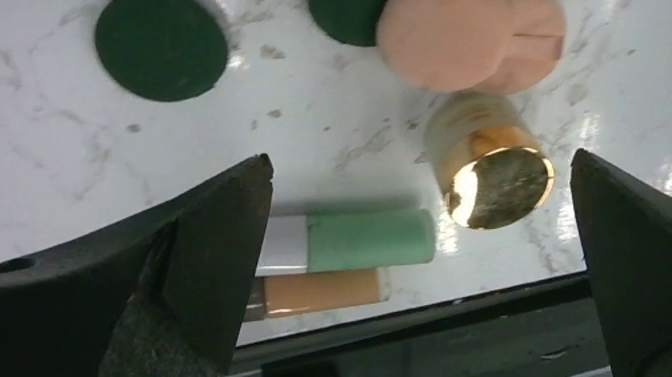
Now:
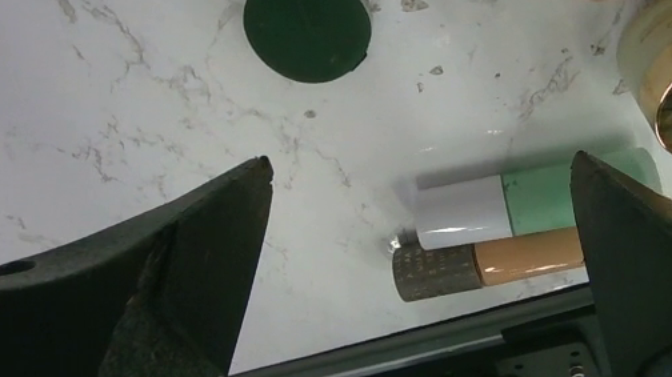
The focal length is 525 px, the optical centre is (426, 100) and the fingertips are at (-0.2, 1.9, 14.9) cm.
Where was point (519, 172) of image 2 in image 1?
[323, 215]
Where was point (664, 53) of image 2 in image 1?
[463, 140]
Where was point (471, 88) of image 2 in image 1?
[300, 135]
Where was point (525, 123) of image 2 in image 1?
[337, 174]
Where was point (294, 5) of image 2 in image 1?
[158, 25]
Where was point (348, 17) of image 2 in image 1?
[209, 49]
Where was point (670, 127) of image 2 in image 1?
[456, 197]
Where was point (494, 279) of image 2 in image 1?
[277, 311]
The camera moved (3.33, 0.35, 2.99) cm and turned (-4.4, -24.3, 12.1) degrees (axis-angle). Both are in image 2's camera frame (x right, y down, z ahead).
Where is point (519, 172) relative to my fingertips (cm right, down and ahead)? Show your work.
Match in image 1: (323, 215)
Lens distortion: small
Without the rotation = (323, 215) rotated by (4.4, 24.3, -12.1) degrees = (570, 170)
Shift in x = 570 - 519 = 51 px
Pixels from centre = 570 - 426 = 144 px
Depth = (focal length × move right - pixels from centre × move ahead) / shift = (525 × 3.33 - 144 × 2.99) / 51 = (1748.25 - 430.56) / 51 = 1317.69 / 51 = 25.8 cm
Right of the camera = (x - centre x) × depth / focal length = (519 - 426) × 25.8 / 525 = 4.6 cm
Down from the camera = (y - centre y) × depth / focal length = (172 - 100) × 25.8 / 525 = 3.5 cm
From the fingertips = (right, down, depth) - fingertips = (4.6, 3.5, 25.8) - (-0.2, 1.9, 14.9) = (4.8, 1.6, 10.9) cm
If I closed now, would that point be between the fingertips? no
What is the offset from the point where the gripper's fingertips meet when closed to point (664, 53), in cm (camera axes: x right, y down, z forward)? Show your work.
Match in image 1: (463, 140)
Lens distortion: small
Without the rotation = (463, 140) rotated by (4.4, 24.3, -12.1) degrees = (711, 66)
Shift in x = 711 - 664 = 47 px
Pixels from centre = 711 - 426 = 285 px
Depth = (focal length × move right - pixels from centre × move ahead) / shift = (525 × 3.33 - 285 × 2.99) / 47 = (1748.25 - 852.15) / 47 = 896.1 / 47 = 19.1 cm
Right of the camera = (x - centre x) × depth / focal length = (664 - 426) × 19.1 / 525 = 8.7 cm
Down from the camera = (y - centre y) × depth / focal length = (53 - 100) × 19.1 / 525 = -1.7 cm
From the fingertips = (right, down, depth) - fingertips = (8.7, -1.7, 19.1) - (-0.2, 1.9, 14.9) = (8.9, -3.6, 4.2) cm
If I closed now, would that point be between the fingertips? no
